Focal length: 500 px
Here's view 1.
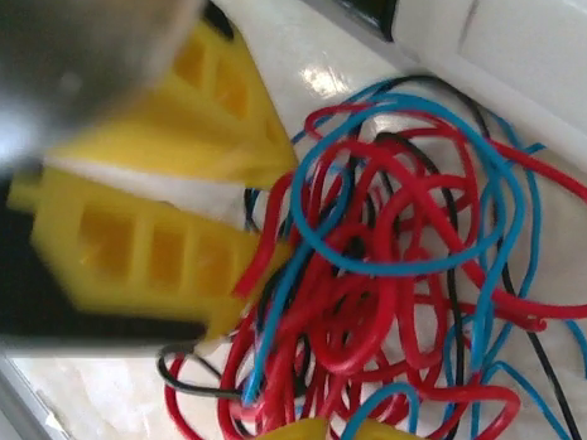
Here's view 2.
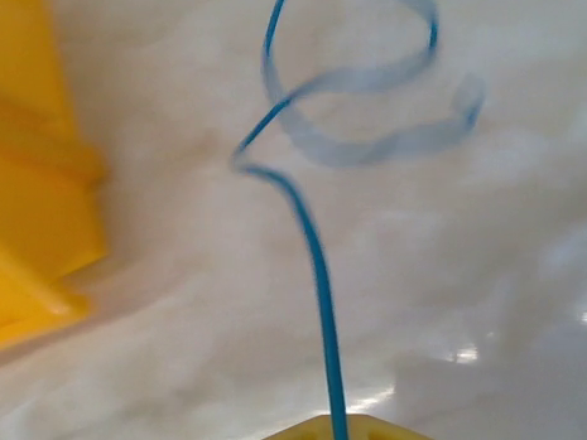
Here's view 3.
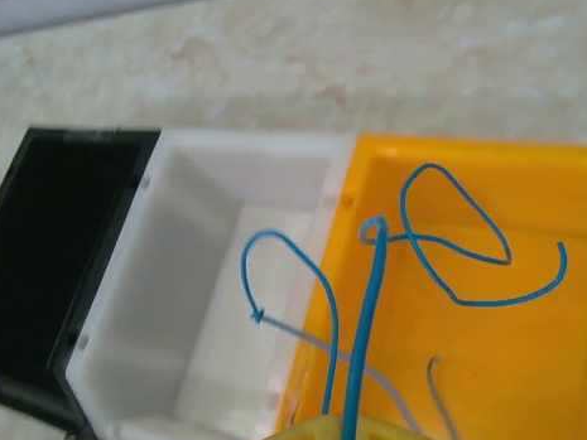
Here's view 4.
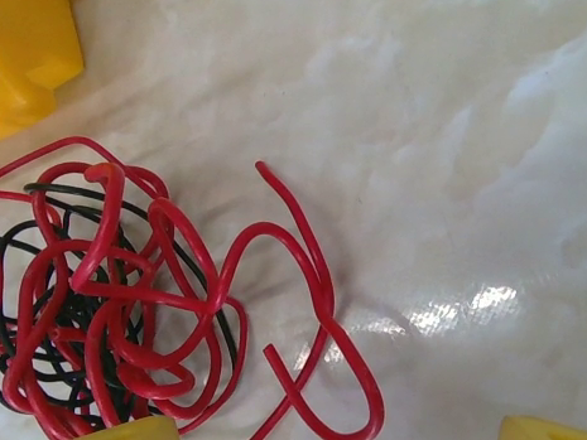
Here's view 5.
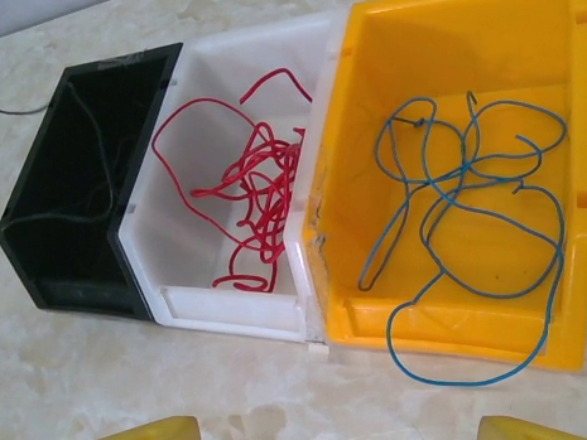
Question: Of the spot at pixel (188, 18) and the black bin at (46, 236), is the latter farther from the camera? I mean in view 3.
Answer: no

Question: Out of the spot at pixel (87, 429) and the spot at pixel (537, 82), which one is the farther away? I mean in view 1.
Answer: spot at pixel (87, 429)

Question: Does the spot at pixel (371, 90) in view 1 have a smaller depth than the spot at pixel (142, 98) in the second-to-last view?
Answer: yes

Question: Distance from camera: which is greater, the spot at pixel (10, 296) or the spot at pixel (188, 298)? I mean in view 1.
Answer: spot at pixel (188, 298)

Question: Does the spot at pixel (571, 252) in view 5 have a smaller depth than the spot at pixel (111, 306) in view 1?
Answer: no

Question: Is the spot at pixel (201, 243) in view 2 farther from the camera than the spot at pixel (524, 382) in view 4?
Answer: yes

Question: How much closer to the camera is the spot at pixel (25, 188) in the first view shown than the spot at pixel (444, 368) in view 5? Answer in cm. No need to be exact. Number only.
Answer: 18

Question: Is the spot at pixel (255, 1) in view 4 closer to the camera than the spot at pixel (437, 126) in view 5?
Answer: yes

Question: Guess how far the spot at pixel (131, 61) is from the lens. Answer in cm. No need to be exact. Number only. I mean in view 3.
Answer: 47

